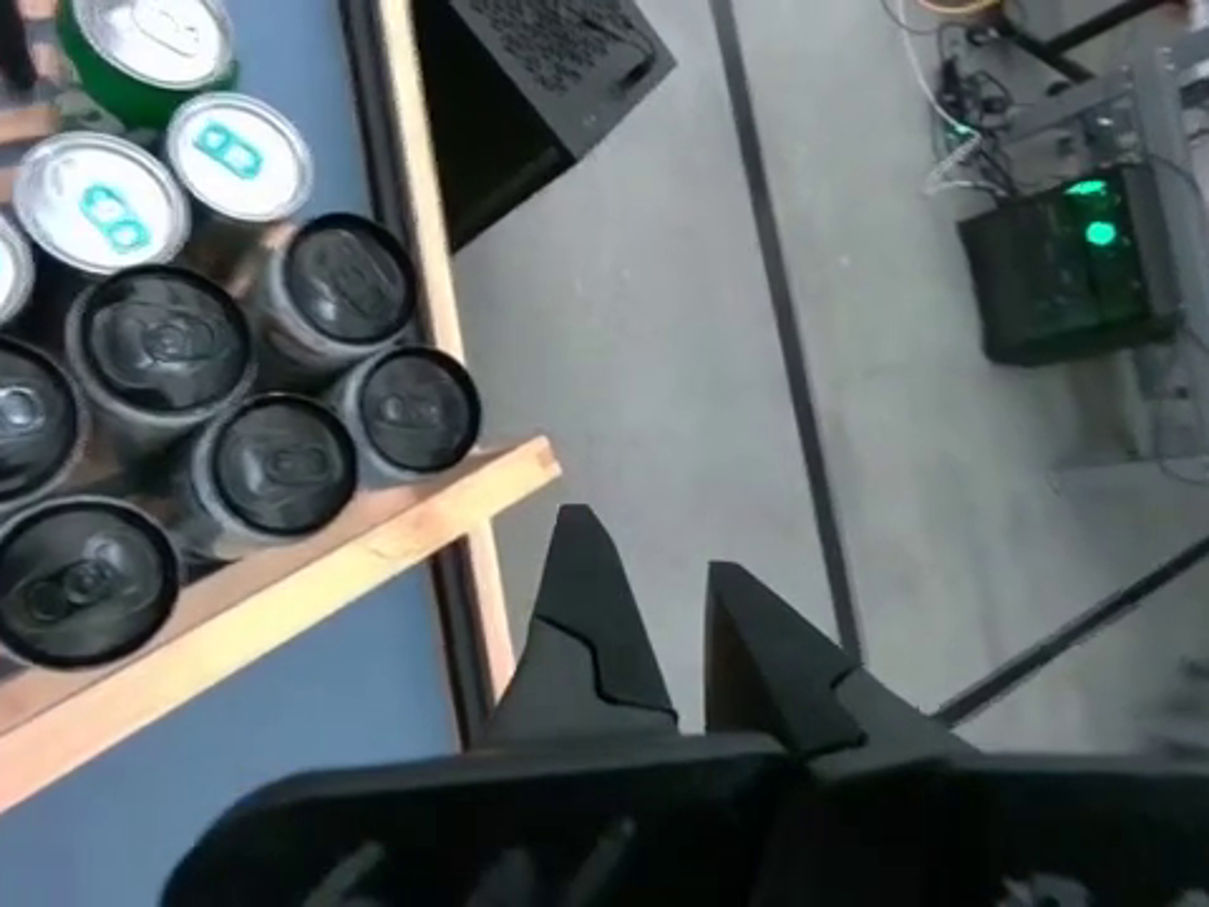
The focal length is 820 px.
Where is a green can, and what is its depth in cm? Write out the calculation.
Position in the image: (147, 49)
Edge pixels: (64, 71), (235, 71)
Span in pixels = 235 - 64 = 171 px
Actual span ≈ 6.4 cm
Depth = focal length · actual span / span in pixels = 820 · 6.4 / 171 = 30.7 cm
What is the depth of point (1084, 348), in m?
2.55
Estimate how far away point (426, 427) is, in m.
0.33
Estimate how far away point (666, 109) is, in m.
1.87
